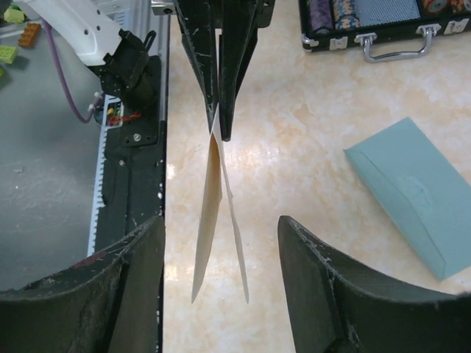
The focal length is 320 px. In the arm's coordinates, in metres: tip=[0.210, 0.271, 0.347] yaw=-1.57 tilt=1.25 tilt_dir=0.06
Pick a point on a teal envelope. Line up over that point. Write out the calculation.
Teal envelope: at (453, 231)
Where the gripper would land: (266, 277)
Error right in the picture ≈ 0.256 m
Error up in the picture ≈ 0.054 m
Picture right, in the arm's axes = (cos(yaw), sin(yaw)) = (cos(-1.57), sin(-1.57)) = (0.001, -1.000)
Picture up, in the arm's axes = (-sin(yaw), cos(yaw)) = (1.000, 0.001)
Move = error right × picture right + error up × picture up = 0.256 × (0.001, -1.000) + 0.054 × (1.000, 0.001) = (0.054, -0.256) m
Goal = tip + move = (0.210, 0.271) + (0.054, -0.256) = (0.264, 0.015) m
Length of the move = √(0.054² + (-0.256)²) = 0.262 m
Lined up before the move (within 0.02 m)? 0.262 ≥ 0.02, so no
